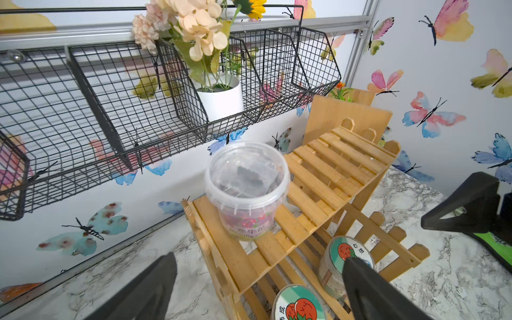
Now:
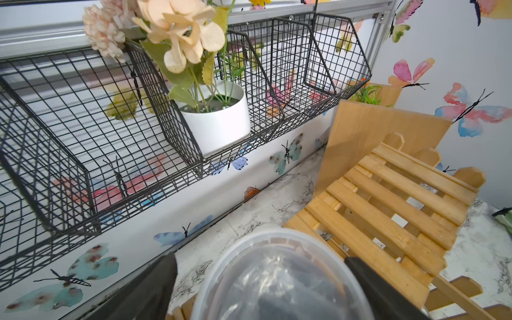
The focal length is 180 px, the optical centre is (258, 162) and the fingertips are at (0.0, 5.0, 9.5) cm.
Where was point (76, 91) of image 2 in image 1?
[119, 71]
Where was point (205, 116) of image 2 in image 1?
[211, 94]
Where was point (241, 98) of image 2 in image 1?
[237, 85]
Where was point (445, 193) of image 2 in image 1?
[374, 156]
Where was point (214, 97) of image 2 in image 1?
[217, 85]
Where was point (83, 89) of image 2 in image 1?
[123, 70]
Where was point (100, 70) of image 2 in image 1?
[136, 58]
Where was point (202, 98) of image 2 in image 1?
[209, 84]
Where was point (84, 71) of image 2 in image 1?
[126, 58]
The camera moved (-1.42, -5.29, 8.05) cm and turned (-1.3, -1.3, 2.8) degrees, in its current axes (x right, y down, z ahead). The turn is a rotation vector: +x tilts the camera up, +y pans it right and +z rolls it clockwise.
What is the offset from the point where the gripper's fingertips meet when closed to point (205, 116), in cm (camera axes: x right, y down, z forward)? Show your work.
Match in image 1: (211, 94)
Lens distortion: small, but non-square pixels can throw off triangulation
Depth by eye ≈ 18.0 cm
Right of the camera ≈ -5.3 cm
Down from the camera ≈ -4.4 cm
Offset = (right, down, depth) - fingertips = (-5.3, -4.4, 18.0) - (0.0, 5.0, 9.5) = (-5.3, -9.4, 8.5) cm
Would closing now pinch that exact spot? no
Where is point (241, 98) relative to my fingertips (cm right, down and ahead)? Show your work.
Match in image 1: (237, 85)
Lens distortion: small, but non-square pixels can throw off triangulation
Depth by eye ≈ 21.5 cm
Right of the camera ≈ -2.0 cm
Down from the camera ≈ -7.3 cm
Offset = (right, down, depth) - fingertips = (-2.0, -7.3, 21.5) - (0.0, 5.0, 9.5) = (-2.0, -12.3, 12.0) cm
Would closing now pinch that exact spot? no
